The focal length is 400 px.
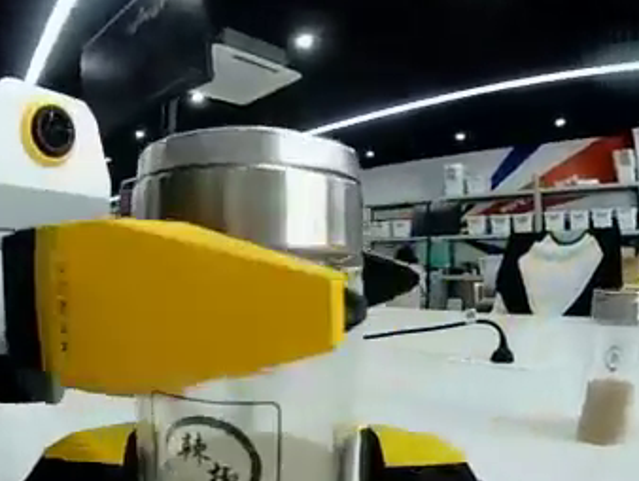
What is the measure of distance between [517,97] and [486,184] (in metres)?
1.30

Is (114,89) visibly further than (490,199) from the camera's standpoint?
No

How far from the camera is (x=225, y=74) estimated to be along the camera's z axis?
10.478 ft

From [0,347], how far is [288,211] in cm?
6.5

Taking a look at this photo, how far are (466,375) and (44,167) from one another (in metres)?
0.51

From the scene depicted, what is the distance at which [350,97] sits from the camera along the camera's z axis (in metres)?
4.51

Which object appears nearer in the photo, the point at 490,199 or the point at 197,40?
the point at 197,40

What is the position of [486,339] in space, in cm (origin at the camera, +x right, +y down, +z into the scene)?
(32.9, 18.6, 71.1)

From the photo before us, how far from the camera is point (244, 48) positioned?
288.6cm

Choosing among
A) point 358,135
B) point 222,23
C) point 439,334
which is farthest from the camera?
point 358,135

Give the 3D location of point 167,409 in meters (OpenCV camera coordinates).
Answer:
(-0.031, 0.036, 0.075)

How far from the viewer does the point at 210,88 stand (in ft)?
11.25

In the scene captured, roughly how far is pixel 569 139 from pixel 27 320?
18.507 ft

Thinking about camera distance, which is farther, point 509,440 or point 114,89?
point 114,89

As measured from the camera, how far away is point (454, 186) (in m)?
5.18

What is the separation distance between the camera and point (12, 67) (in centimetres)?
293.8

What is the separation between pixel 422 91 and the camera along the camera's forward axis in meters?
4.31

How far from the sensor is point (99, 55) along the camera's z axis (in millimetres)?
937

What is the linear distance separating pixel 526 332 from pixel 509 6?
9.977 feet

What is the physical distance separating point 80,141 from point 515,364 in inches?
22.99

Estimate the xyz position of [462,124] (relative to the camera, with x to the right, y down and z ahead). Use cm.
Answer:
(205.1, -161.6, 524.1)

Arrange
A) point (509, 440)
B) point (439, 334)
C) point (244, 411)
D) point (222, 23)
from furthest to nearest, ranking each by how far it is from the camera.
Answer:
point (222, 23) → point (439, 334) → point (509, 440) → point (244, 411)

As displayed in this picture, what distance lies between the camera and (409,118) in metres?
5.24
